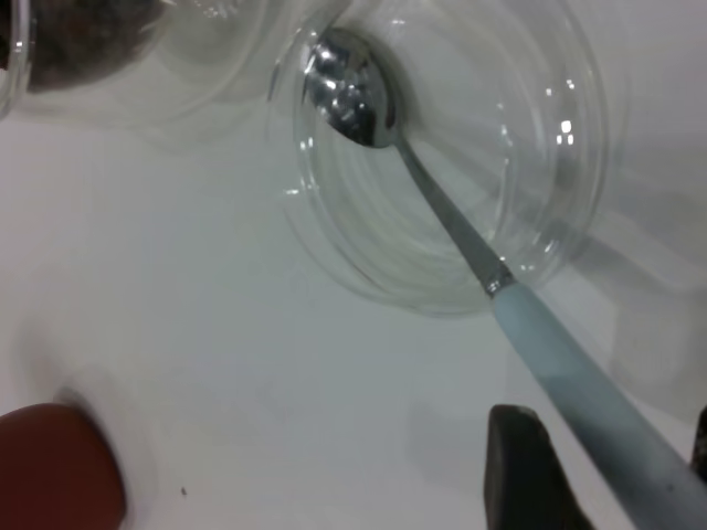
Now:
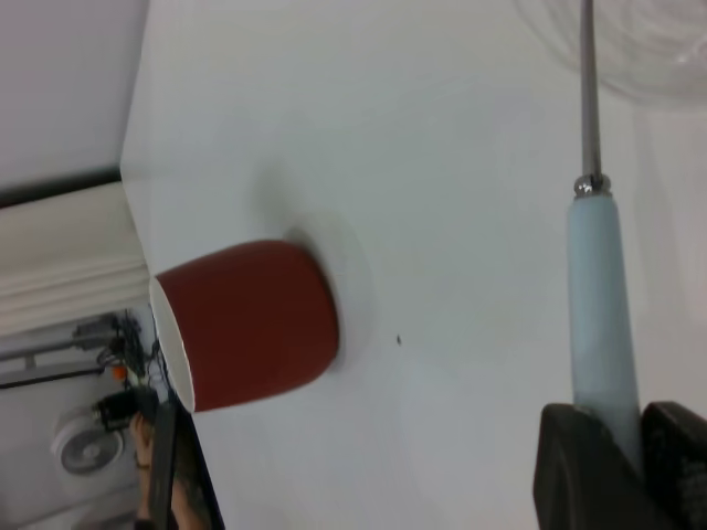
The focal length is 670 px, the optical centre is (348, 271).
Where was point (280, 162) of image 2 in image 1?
[43, 325]
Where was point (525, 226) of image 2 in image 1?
[276, 377]
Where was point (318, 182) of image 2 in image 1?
[86, 343]
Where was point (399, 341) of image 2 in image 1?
[184, 492]
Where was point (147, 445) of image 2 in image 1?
out of view
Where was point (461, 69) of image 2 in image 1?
[202, 243]
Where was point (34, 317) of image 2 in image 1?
out of view
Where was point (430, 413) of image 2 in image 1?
out of view
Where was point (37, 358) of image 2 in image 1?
out of view
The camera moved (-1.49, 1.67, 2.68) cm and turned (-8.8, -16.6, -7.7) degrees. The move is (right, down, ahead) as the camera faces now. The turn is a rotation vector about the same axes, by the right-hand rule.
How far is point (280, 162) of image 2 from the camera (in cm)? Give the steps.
In image 1: (43, 325)
Lens distortion: small
Without the rotation = (43, 325) rotated by (8.8, 16.6, 7.7) degrees = (257, 196)
Shift in y = 196 − 162 = 34 px
Pixels from centre = 196 − 271 = -75 px
Depth = (focal length × move down − pixels from centre × move ahead) / shift = (670 × 1.67 − (-75) × 2.68) / 34 = (1118.9 − (-201)) / 34 = 1319.9 / 34 = 38.8 cm
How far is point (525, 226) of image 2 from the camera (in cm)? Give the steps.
In image 1: (276, 377)
Lens distortion: small
Without the rotation = (276, 377) rotated by (8.8, 16.6, 7.7) degrees = (465, 276)
Shift in x = 465 − 525 = -60 px
Pixels from centre = 465 − 348 = 117 px
Depth = (focal length × move right − pixels from centre × move ahead) / shift = (670 × (-1.49) − 117 × 2.68) / (-60) = (-998.3 − 313.56) / (-60) = -1311.86 / (-60) = 21.9 cm
